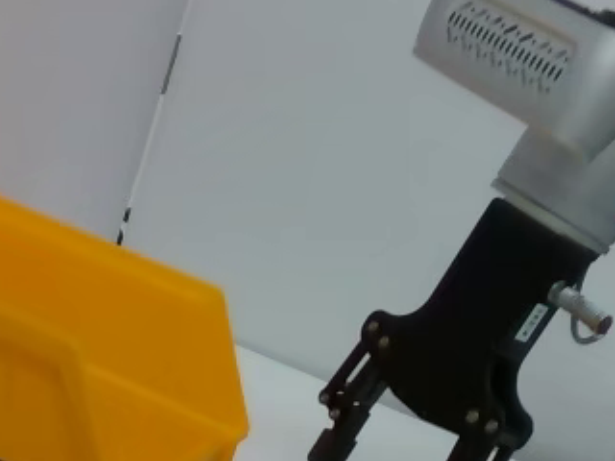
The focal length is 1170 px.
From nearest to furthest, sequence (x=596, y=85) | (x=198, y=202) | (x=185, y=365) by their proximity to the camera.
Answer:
(x=596, y=85), (x=185, y=365), (x=198, y=202)

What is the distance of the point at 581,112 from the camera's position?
425 mm

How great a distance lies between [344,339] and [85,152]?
0.233 m

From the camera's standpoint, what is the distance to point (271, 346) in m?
0.880

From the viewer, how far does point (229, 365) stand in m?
0.554

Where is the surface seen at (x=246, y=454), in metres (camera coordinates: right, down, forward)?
(-0.036, 0.132, 0.680)

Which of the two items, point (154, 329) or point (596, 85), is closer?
point (596, 85)

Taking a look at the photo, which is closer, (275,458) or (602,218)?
(602,218)

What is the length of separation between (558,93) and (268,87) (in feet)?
1.460

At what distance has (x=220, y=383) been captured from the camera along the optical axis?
55.5cm

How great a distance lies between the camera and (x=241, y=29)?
85.2 centimetres

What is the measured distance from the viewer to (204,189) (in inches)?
34.54

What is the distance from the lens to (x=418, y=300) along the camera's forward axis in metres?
0.849

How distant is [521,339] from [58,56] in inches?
14.67

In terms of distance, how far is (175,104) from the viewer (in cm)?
87.3

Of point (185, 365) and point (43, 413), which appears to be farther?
point (185, 365)

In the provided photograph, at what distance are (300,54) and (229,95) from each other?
0.198 feet

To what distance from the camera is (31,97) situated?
0.702 meters

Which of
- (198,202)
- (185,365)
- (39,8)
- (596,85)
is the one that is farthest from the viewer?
(198,202)

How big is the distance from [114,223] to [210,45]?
0.151 meters

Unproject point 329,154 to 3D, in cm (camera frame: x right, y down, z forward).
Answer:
(1.6, -5.5, 85.0)

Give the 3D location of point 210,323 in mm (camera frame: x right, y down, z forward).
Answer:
(-46, 44, 554)

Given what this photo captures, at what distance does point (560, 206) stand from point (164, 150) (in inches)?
18.70
